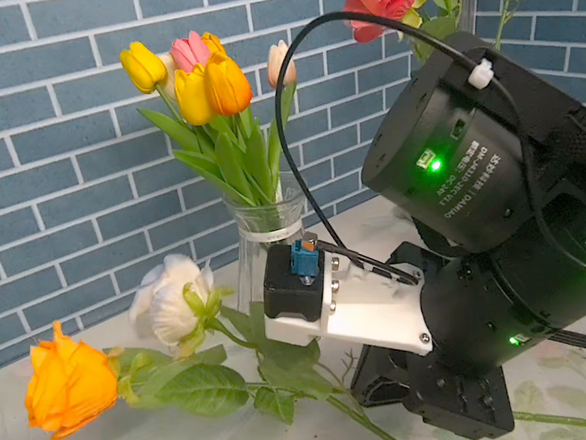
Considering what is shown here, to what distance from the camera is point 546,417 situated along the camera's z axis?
434mm

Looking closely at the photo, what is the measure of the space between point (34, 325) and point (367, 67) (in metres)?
0.633

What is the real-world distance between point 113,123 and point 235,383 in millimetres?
384

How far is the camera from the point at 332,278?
26.7cm

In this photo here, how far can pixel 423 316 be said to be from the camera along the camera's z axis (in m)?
0.267

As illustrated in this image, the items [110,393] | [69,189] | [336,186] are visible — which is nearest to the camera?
[110,393]

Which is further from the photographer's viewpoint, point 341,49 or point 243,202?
point 341,49

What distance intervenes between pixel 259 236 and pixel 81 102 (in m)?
0.280

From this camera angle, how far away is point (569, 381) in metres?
0.470

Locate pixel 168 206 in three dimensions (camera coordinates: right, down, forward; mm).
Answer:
(-180, -16, 686)

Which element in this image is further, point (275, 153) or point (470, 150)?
point (275, 153)

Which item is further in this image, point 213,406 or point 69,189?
point 69,189

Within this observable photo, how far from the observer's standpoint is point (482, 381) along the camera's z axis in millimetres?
269

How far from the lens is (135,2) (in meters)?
0.586

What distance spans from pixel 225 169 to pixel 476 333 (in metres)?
0.286

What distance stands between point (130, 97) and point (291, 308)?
453 millimetres

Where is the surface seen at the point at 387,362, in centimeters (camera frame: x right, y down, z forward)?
(5.4, 7.9, 27.7)

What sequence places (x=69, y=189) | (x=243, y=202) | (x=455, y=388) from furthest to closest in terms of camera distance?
(x=69, y=189) > (x=243, y=202) > (x=455, y=388)

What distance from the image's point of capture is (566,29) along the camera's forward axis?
2.494 ft

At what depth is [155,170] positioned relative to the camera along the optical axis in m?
0.661

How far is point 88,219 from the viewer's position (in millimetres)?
625

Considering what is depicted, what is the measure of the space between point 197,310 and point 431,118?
8.60 inches

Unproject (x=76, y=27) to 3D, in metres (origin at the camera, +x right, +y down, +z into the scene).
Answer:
(-0.249, -0.204, 0.555)
